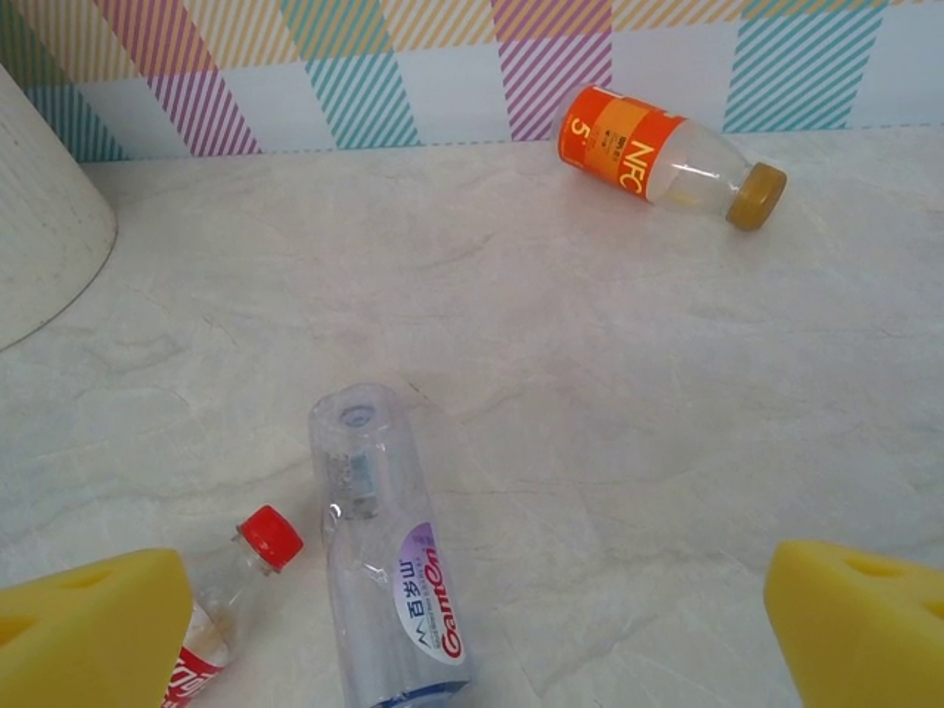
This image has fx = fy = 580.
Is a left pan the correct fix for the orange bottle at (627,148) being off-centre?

no

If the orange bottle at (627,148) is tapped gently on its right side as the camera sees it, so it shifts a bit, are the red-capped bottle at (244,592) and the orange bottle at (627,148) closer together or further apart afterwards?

closer together

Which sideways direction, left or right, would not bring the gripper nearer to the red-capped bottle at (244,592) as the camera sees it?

right

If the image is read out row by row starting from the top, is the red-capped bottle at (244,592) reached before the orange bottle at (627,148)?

no

